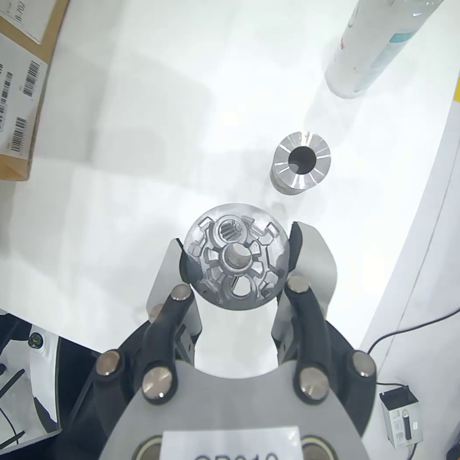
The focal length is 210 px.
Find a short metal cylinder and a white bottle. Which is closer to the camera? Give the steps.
Short metal cylinder: pixel (301, 162), depth ≈ 14.3 cm
White bottle: pixel (378, 44), depth ≈ 11.0 cm
Compare the depths: 11.0 < 14.3
Closer to the camera: white bottle
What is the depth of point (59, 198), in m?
0.211
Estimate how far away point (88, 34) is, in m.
0.186
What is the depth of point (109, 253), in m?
0.213
